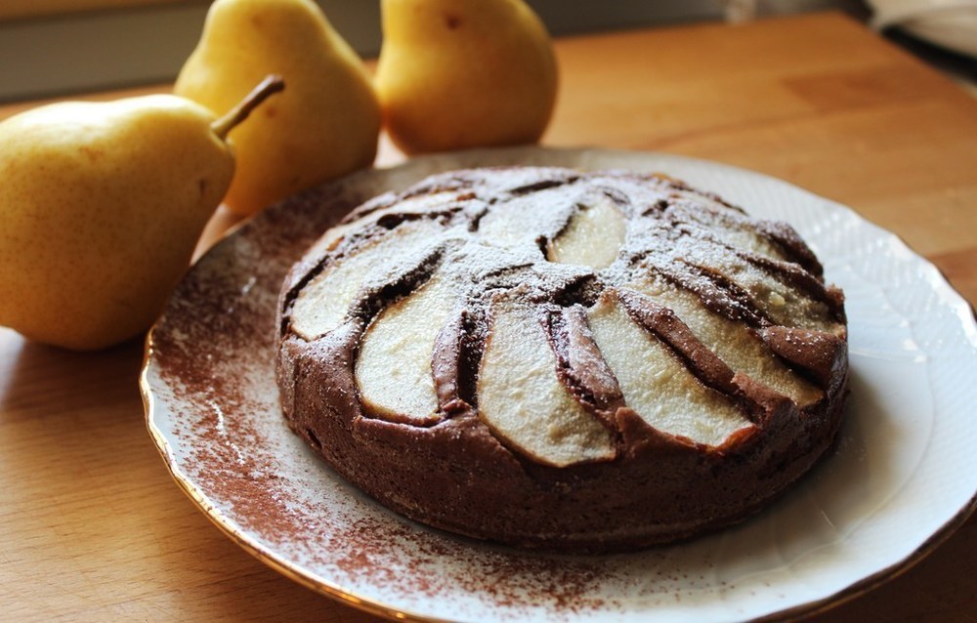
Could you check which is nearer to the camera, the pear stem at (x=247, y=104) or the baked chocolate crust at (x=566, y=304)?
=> the baked chocolate crust
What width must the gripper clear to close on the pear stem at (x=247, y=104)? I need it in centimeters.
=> 0.5 cm
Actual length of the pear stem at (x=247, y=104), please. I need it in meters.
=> 0.031 m
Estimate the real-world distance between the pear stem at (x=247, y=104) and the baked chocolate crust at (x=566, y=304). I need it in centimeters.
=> 15.7 cm
